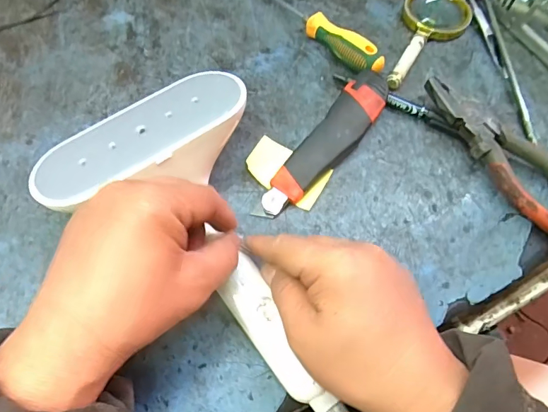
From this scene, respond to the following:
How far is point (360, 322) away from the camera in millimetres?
233

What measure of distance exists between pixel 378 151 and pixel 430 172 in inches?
1.89

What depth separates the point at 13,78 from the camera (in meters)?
0.405

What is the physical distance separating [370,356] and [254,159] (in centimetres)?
19.2

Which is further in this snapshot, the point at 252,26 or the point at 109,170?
the point at 252,26

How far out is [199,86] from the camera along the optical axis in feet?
1.078

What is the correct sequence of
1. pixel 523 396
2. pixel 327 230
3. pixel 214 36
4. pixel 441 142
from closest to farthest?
pixel 523 396
pixel 327 230
pixel 441 142
pixel 214 36

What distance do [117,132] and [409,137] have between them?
0.822 feet

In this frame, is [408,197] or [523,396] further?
[408,197]

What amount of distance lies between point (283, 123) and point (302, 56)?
0.084m

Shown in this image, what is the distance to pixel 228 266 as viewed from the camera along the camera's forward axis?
266 millimetres

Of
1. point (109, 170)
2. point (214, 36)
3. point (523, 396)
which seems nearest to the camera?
point (523, 396)

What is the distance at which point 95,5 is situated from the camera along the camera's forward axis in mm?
452

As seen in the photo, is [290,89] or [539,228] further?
[290,89]

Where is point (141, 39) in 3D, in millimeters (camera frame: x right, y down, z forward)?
(-135, -168, 433)

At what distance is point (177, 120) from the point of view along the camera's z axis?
309 millimetres

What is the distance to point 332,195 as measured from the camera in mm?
362

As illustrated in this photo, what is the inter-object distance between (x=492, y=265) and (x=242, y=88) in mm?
239

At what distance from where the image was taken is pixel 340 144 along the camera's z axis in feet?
1.188

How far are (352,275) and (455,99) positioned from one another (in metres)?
0.226

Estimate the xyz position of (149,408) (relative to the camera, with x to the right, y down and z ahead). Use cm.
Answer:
(-8.4, 13.6, 28.3)

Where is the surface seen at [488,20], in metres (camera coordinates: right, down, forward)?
(0.220, -0.190, 0.451)

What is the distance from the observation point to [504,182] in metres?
0.359
